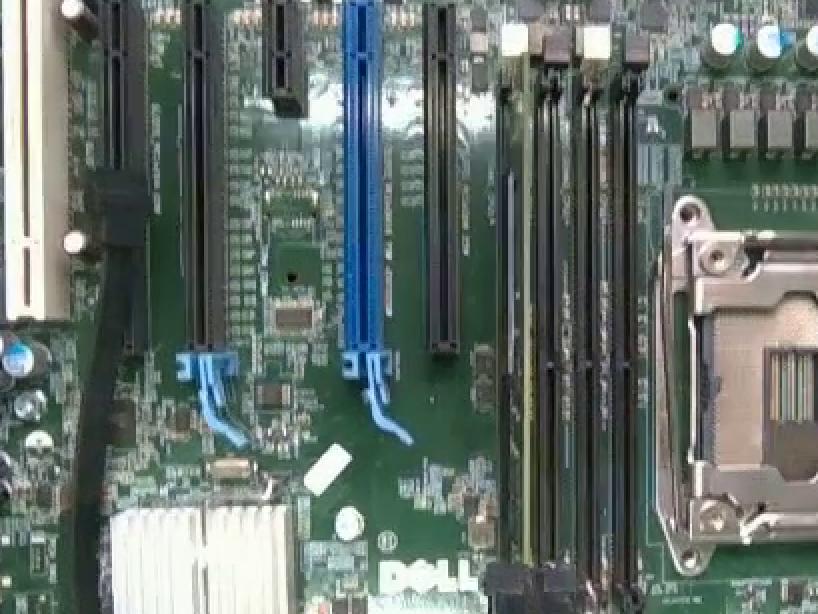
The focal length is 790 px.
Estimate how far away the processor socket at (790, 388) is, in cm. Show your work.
True size ≈ 8.3 cm
Edges: (787, 234), (793, 540)
Apparent size = √((793 - 787)² + (540 - 234)²) = 306 px
Distance from the camera = focal length · true size / apparent size = 790 · 8.3 / 306 = 21.4 cm
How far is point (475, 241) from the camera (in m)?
0.21
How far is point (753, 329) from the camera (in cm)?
21.5
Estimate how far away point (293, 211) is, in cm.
21.0
